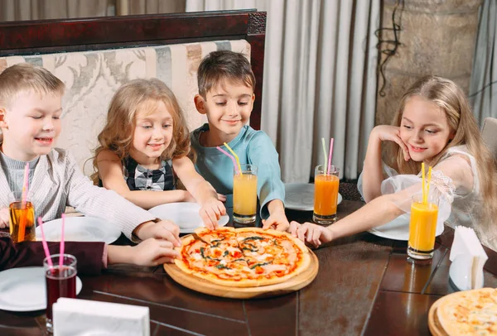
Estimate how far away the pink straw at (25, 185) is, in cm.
183.0
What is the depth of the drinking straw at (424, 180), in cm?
178.8
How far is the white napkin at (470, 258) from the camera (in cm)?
159.8
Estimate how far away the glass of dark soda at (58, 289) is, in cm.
139.3
